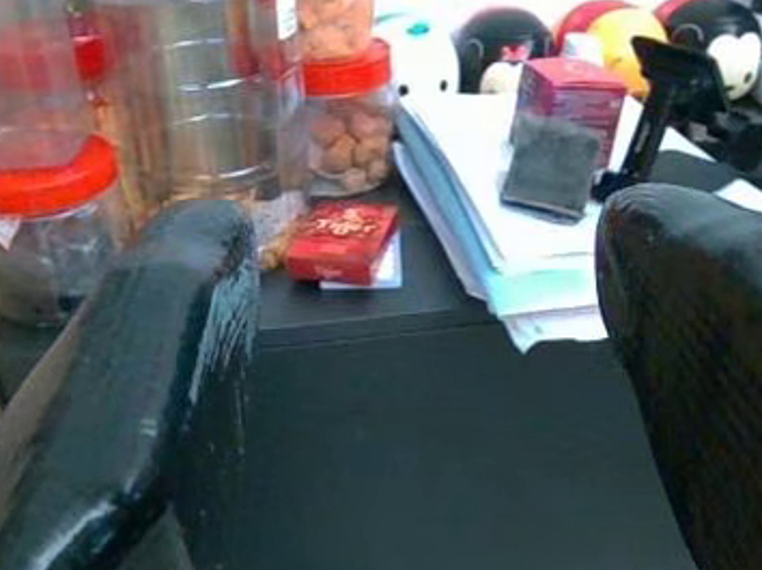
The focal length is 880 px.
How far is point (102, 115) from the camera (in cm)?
63.3
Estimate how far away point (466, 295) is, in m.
0.63
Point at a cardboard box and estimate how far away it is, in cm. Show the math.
Location: (571, 89)
Endpoints: (520, 98), (617, 121)
Size in pixels = sqrt((617 - 520)^2 + (121 - 98)^2) = 100 px
Physical size ≈ 7.6 cm
Depth = focal length * physical size / size in pixels = 880 * 7.6 / 100 = 66.9 cm
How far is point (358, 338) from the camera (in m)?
0.61
